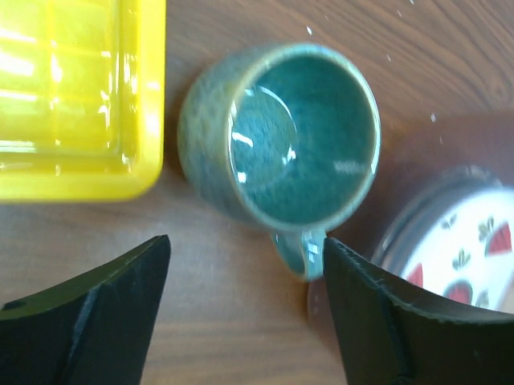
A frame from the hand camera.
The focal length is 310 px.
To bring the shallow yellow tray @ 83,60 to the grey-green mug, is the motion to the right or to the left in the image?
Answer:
right
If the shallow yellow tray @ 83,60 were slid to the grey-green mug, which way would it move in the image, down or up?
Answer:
down
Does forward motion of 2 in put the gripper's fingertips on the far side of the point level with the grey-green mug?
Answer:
no
